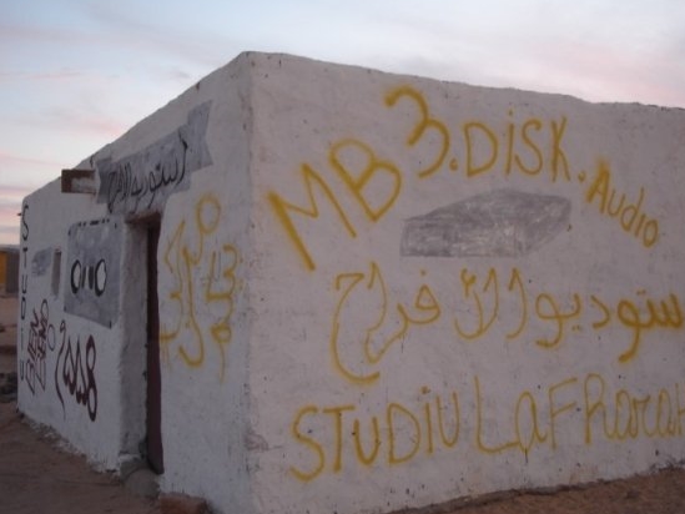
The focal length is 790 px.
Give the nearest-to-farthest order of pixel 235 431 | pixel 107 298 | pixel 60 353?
pixel 235 431 < pixel 107 298 < pixel 60 353

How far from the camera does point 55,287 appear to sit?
8857 millimetres

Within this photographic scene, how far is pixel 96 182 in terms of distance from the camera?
748 cm

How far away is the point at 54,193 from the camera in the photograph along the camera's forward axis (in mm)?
9025

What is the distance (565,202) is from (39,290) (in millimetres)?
6494

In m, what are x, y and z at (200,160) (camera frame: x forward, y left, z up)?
(5.35, 0.96, 0.66)

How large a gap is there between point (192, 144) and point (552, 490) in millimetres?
3519

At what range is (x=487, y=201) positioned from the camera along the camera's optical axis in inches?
218

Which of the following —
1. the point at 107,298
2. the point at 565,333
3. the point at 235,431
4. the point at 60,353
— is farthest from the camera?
the point at 60,353

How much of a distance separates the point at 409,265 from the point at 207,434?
5.64 feet

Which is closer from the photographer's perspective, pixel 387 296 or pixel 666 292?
pixel 387 296

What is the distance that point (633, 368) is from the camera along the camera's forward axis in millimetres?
6057

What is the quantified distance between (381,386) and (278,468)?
2.76 ft

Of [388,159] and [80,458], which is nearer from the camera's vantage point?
[388,159]

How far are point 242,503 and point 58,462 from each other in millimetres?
3601

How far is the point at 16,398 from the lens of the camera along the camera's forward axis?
11.1m

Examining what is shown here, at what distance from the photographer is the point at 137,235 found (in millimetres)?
6690

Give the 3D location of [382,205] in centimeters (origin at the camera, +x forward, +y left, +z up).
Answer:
(511, -26, 34)

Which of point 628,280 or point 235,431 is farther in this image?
point 628,280

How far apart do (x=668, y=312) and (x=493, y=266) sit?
1768mm

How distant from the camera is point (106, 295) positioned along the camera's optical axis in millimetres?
6990

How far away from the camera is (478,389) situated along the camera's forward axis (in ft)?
17.6

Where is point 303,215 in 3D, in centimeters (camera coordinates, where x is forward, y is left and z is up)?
(483, 24, 26)
